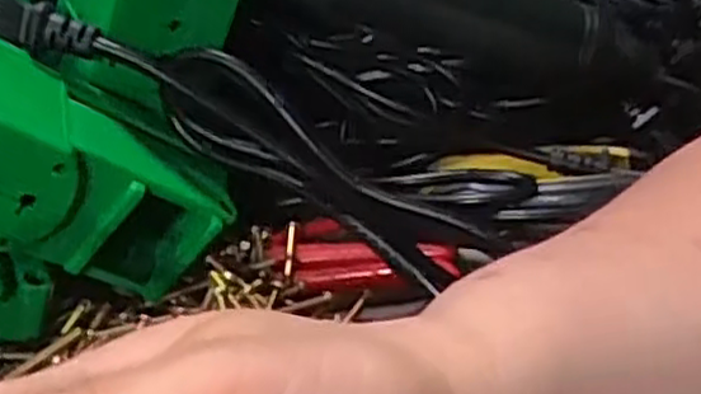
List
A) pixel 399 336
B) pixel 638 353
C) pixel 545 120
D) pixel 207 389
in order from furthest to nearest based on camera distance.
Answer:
1. pixel 545 120
2. pixel 638 353
3. pixel 399 336
4. pixel 207 389

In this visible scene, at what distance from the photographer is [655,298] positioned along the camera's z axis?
0.227 m

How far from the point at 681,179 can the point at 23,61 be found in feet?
0.736

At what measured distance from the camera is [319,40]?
41.6 centimetres

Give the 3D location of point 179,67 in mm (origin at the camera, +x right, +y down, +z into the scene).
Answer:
(-63, -47, 322)

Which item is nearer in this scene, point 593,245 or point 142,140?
point 593,245

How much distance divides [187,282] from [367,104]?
0.130 meters

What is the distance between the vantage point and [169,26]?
0.326 m

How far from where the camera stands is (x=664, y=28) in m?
0.445

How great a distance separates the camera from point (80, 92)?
31.3 cm

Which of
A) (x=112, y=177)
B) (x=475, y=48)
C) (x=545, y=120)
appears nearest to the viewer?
(x=112, y=177)

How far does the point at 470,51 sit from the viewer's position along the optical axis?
0.412 meters

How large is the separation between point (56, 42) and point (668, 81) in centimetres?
29.4

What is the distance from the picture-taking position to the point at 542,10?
1.359ft

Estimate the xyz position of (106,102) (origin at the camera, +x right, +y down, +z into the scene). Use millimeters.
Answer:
(-90, -35, 324)

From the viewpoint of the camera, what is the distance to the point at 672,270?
0.775 ft

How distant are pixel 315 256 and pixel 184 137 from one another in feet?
0.260

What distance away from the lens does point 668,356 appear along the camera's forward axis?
21.8cm

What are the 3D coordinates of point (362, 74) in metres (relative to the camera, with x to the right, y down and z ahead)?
(0.006, -0.061, 0.441)

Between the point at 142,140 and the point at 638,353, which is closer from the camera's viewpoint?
the point at 638,353

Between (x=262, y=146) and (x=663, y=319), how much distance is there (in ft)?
0.522

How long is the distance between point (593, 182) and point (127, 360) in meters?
0.267

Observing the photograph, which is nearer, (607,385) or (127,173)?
(607,385)
